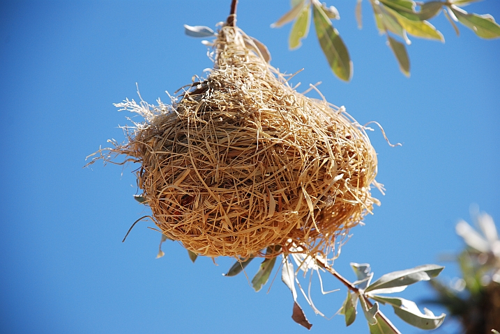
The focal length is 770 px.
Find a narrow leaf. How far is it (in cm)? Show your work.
Location: (332, 44)
Opposite edges: (314, 3), (348, 80)
Size in the image = √((348 - 314)² + (80 - 3)²) = 84 px
Actual size ≈ 6.2 cm
Distance = focal length × actual size / size in the image = 770 × 6.2 / 84 = 56.8 cm
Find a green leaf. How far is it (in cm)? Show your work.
Location: (406, 277)
Opposite edges: (365, 290), (443, 267)
Size in the image = √((443 - 365)² + (290 - 267)²) = 81 px
Actual size ≈ 5.9 cm
Distance = focal length × actual size / size in the image = 770 × 5.9 / 81 = 56.1 cm
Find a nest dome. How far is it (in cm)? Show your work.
Location: (252, 161)
Opposite edges: (130, 132), (375, 201)
Size in the image = √((375 - 130)² + (201 - 132)²) = 255 px
Actual size ≈ 15.8 cm
Distance = focal length × actual size / size in the image = 770 × 15.8 / 255 = 47.7 cm
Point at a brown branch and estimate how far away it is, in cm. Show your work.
Location: (353, 290)
Opposite edges: (316, 257), (399, 331)
Size in the image = √((399 - 316)² + (331 - 257)²) = 111 px
Actual size ≈ 7.7 cm
Distance = focal length × actual size / size in the image = 770 × 7.7 / 111 = 53.4 cm
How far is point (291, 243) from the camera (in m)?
0.51
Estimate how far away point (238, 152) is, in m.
0.47
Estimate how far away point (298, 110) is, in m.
0.49
